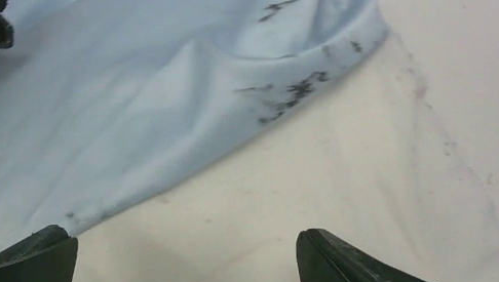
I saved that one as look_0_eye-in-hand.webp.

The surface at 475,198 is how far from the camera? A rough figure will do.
41 centimeters
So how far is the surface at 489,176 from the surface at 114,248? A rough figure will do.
33 centimeters
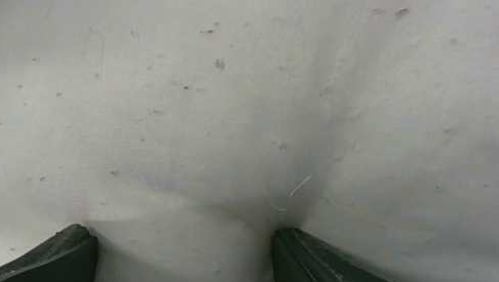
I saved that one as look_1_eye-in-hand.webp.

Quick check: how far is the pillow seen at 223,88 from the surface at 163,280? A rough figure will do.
6 centimeters
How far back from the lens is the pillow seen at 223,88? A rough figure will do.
13 centimeters
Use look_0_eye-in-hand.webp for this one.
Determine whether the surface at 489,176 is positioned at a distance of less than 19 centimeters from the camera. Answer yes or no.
No
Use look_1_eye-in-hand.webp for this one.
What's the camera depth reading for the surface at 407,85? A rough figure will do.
12 centimeters
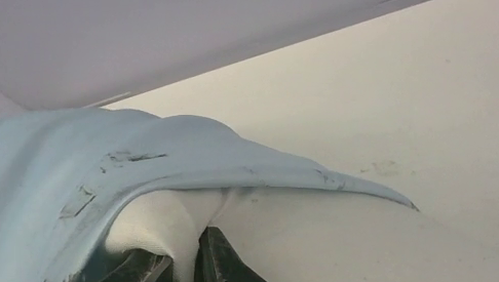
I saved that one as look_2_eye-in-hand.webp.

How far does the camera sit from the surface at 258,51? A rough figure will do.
64 centimeters
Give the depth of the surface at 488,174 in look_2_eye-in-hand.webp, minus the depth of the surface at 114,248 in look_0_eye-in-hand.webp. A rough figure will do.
6 centimeters
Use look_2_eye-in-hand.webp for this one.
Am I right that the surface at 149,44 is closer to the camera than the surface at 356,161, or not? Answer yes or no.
No
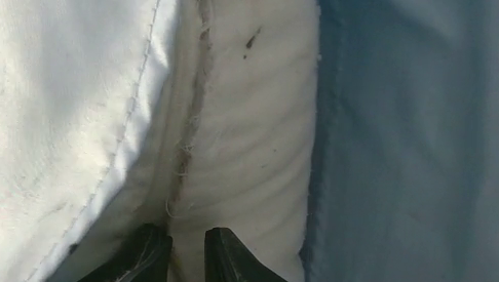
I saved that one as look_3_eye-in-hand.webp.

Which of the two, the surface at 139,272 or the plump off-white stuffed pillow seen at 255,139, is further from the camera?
The plump off-white stuffed pillow seen at 255,139
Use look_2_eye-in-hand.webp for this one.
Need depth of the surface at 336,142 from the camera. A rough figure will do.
51 centimeters
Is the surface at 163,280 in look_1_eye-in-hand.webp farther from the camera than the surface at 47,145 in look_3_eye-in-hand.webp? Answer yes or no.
Yes
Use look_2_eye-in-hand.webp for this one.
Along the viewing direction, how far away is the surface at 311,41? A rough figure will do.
61 centimeters
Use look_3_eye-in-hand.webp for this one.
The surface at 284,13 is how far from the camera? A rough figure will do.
14 centimeters
